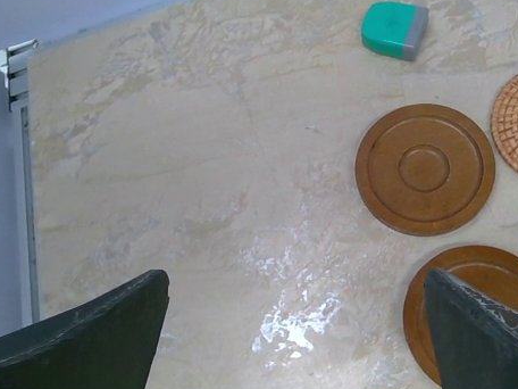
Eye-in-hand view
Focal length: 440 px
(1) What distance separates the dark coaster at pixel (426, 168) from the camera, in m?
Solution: About 0.357 m.
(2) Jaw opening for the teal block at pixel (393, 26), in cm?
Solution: About 5.5 cm.
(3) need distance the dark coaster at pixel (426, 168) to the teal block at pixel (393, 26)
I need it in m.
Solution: About 0.128 m.
